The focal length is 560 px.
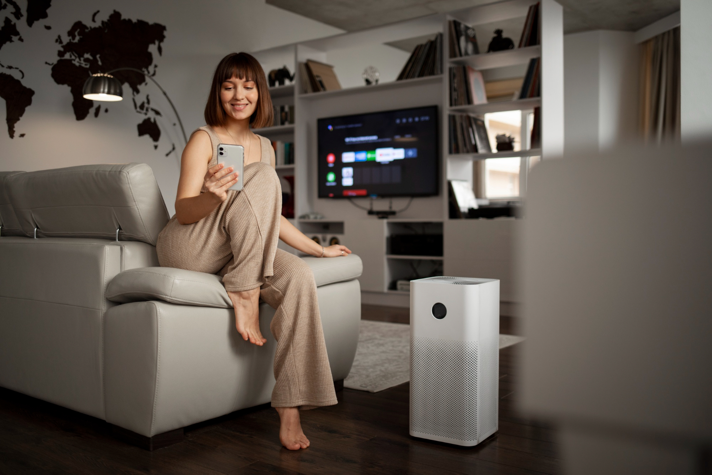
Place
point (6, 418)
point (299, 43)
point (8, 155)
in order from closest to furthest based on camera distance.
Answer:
point (6, 418), point (8, 155), point (299, 43)

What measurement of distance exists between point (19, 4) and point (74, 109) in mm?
784

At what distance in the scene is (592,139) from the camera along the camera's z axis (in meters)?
0.32

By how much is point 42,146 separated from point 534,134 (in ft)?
11.9

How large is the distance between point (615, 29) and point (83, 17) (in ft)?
17.8

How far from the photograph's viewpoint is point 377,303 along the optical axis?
15.2ft

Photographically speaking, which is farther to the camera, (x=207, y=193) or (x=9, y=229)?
(x=9, y=229)

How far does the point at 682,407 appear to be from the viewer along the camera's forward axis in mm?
327

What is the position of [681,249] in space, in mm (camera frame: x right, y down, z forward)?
(181, 7, 309)

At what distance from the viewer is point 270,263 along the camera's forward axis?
1622 millimetres

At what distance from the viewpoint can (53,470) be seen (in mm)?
1360

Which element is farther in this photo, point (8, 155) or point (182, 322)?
point (8, 155)

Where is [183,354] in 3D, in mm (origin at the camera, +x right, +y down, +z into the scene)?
(-473, 322, 1529)

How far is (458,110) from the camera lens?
170 inches

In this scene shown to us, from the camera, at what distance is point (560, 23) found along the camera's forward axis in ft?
13.2

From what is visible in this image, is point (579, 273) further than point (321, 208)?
No

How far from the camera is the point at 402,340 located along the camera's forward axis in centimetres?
309

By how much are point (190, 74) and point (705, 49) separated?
539cm

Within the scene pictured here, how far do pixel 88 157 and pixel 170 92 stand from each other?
1.02 metres

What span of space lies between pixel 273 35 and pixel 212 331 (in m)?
4.90

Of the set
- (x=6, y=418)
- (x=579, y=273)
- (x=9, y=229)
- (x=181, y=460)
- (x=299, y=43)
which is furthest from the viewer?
(x=299, y=43)

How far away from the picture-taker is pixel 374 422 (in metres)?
1.76

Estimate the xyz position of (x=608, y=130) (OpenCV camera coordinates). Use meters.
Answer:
(0.14, -0.06, 0.31)
